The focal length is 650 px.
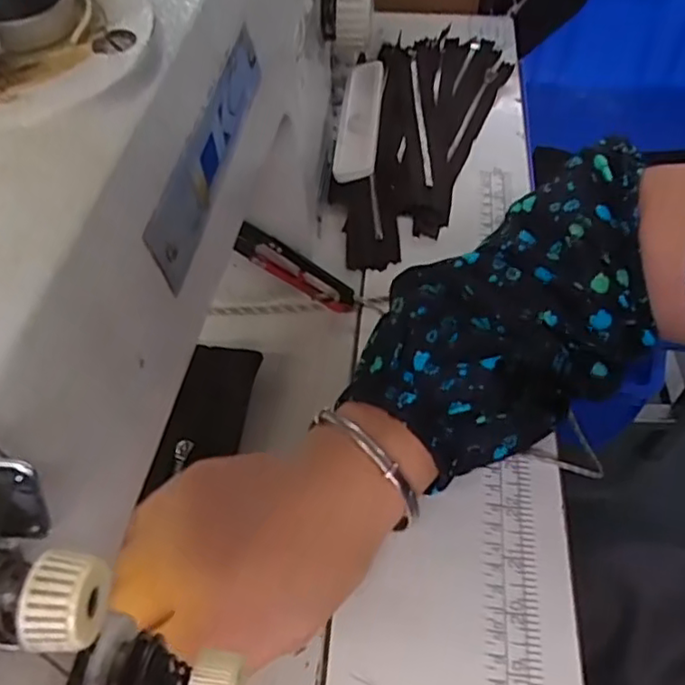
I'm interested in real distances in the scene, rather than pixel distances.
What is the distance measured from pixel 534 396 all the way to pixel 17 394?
0.235 meters

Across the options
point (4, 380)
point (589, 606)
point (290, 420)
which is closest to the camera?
point (4, 380)

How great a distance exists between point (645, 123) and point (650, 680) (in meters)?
0.858

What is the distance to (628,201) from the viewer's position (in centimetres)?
33.5

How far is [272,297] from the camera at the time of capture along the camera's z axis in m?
0.399

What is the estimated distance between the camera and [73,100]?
159 mm

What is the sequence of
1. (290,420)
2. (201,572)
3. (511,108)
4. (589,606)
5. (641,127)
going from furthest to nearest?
(641,127)
(511,108)
(589,606)
(290,420)
(201,572)

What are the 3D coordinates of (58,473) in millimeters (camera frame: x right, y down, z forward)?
(-59, 27, 134)

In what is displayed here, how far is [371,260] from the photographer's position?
1.396 ft

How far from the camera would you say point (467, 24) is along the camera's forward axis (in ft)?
1.828

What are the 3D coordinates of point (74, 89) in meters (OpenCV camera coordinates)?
(-0.066, -0.063, 0.161)

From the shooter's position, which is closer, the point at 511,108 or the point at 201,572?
the point at 201,572

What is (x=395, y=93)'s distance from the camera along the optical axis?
50.4 centimetres

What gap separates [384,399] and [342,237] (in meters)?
0.172

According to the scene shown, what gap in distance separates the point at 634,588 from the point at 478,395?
26.3 cm

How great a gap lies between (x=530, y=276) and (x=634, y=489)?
86.1 cm

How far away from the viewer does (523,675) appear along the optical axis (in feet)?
0.933

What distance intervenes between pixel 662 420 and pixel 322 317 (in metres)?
0.823

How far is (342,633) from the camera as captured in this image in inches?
11.64

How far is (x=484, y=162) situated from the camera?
1.553ft

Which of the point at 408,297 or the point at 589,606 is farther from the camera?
the point at 589,606

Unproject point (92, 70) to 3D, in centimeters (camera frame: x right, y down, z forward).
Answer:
(-6.3, -6.9, 16.5)

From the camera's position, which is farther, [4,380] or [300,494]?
[300,494]
